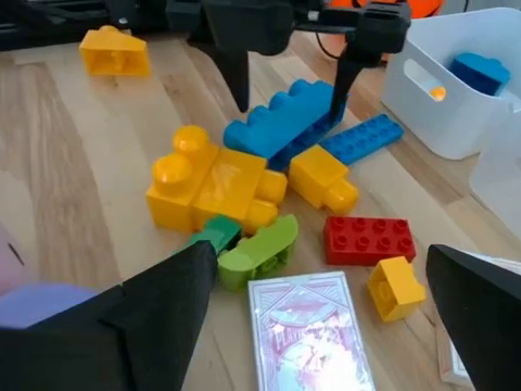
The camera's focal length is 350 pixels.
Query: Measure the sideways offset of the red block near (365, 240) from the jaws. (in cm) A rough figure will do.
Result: right by 5 cm
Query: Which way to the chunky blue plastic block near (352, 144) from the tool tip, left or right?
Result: right
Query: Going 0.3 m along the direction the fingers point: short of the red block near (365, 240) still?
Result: no
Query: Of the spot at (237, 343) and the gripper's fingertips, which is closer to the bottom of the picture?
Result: the spot at (237, 343)
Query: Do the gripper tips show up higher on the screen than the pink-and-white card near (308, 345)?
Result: yes
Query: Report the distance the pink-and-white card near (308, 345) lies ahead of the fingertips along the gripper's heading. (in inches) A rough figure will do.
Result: about 3 in
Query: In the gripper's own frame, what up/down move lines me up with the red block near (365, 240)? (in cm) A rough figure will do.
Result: down by 6 cm
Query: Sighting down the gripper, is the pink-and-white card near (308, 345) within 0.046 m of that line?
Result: no
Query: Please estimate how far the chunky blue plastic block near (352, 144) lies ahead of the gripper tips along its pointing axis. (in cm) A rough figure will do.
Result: about 23 cm
